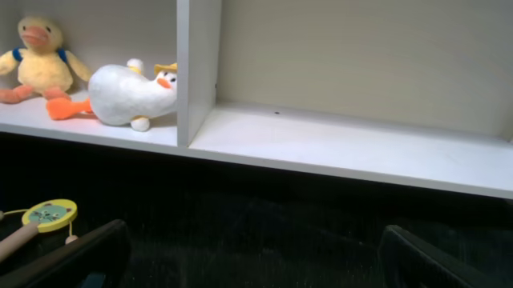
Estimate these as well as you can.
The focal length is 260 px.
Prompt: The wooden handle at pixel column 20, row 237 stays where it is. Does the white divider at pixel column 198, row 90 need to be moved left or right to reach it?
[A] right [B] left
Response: B

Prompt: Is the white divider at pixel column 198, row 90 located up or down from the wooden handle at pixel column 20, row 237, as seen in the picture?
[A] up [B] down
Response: A

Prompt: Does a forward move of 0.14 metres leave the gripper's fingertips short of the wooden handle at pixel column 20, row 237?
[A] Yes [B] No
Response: B

